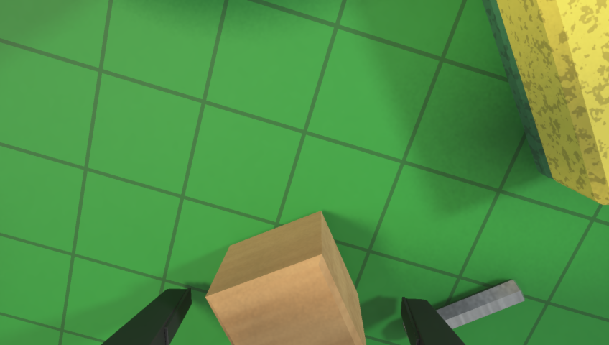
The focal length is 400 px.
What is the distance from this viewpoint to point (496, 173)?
0.10 m

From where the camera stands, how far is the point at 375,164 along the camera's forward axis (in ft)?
0.34

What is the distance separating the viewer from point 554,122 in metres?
0.08

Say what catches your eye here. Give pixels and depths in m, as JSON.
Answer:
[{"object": "cube", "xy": [287, 289], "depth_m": 0.084}]

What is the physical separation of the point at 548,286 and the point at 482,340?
2.4cm

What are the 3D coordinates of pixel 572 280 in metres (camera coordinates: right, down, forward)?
(0.075, 0.030, 0.111)

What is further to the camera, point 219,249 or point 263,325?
point 219,249

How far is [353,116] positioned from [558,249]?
0.222 ft

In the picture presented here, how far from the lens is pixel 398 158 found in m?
0.10

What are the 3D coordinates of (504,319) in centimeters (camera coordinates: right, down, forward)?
(5.8, 4.3, 11.5)

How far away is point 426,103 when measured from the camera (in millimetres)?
99

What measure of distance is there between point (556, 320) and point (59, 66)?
0.15 metres

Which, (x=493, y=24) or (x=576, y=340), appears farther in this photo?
(x=576, y=340)

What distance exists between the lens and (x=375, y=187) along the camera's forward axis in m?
0.11

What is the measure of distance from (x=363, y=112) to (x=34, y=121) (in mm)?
86

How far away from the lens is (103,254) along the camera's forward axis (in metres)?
0.11

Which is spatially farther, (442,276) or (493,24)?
(442,276)

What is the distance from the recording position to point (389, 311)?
0.379 feet
